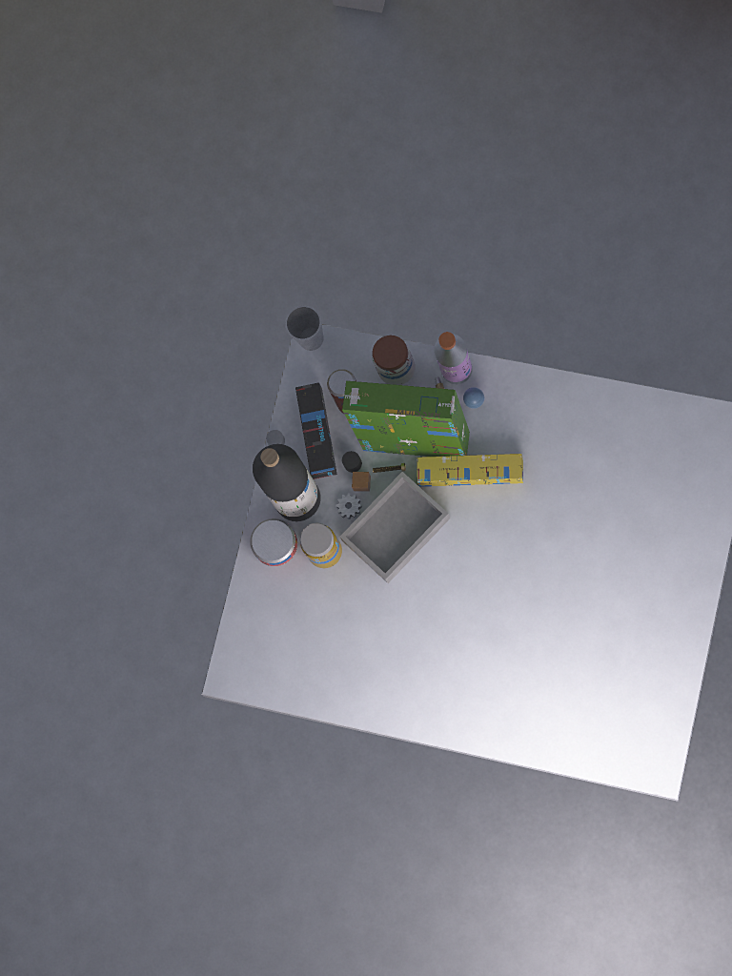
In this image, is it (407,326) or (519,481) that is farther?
(407,326)

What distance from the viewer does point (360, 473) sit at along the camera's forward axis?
14.661 ft

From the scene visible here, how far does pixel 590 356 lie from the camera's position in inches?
215.24

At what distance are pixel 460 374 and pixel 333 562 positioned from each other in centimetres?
42.2

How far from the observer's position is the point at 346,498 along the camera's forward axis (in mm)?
4477

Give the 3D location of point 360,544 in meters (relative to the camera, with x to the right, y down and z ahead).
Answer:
(-0.010, 0.105, 4.463)

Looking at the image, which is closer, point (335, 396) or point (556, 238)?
point (335, 396)

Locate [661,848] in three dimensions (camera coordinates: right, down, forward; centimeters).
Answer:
(63.7, 77.6, 517.9)

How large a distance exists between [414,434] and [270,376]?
1265 millimetres

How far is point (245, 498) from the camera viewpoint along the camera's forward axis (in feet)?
18.025

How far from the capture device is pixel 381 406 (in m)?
4.231

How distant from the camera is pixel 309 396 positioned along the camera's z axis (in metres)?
4.510

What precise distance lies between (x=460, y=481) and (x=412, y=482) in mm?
90

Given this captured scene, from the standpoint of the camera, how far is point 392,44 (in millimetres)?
5719

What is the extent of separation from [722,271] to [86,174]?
152.5 centimetres

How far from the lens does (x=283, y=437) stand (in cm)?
452.1
